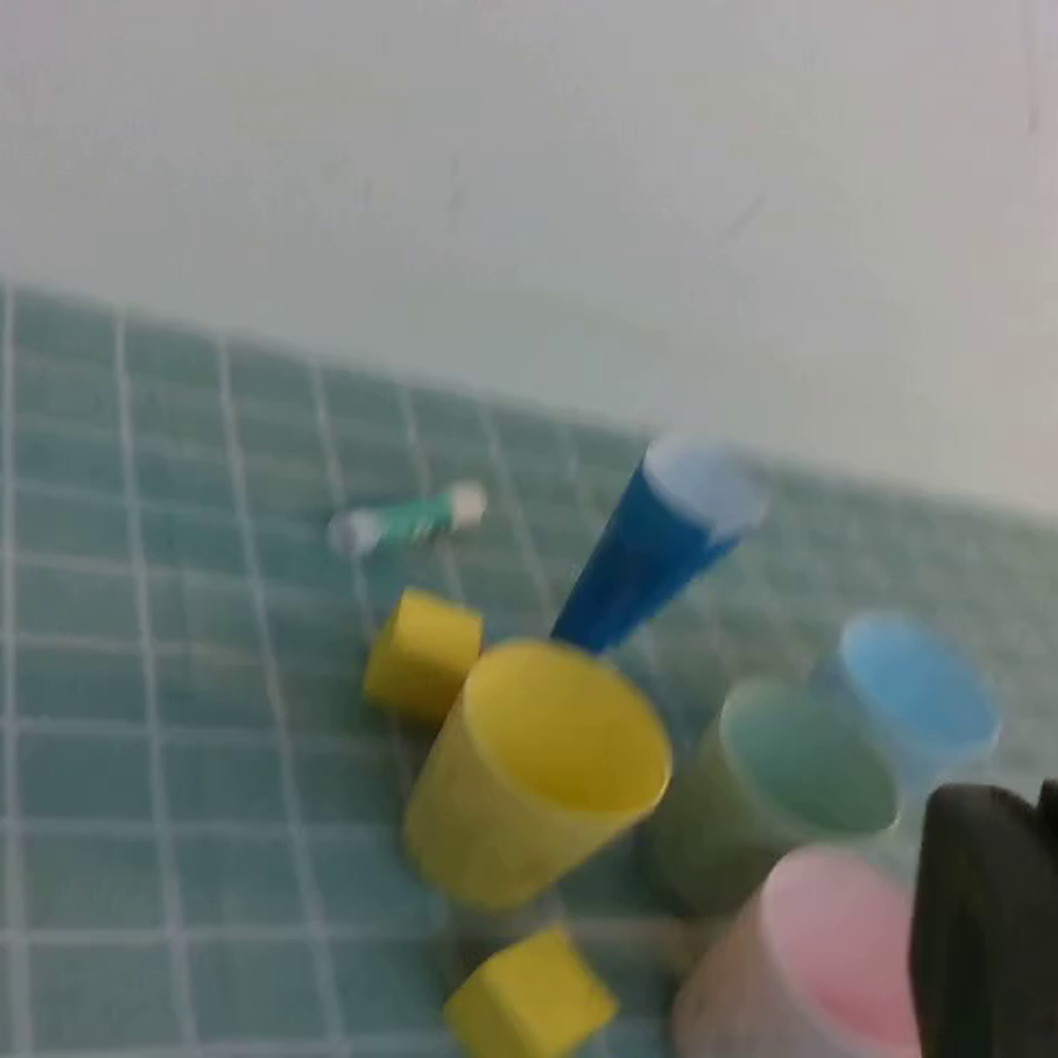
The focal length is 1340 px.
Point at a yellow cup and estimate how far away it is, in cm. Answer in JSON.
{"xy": [549, 759], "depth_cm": 49.4}
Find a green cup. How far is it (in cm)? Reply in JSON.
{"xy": [785, 776], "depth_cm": 53.5}
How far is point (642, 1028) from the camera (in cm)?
47.4
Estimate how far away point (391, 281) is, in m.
0.651
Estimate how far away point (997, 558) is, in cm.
86.3
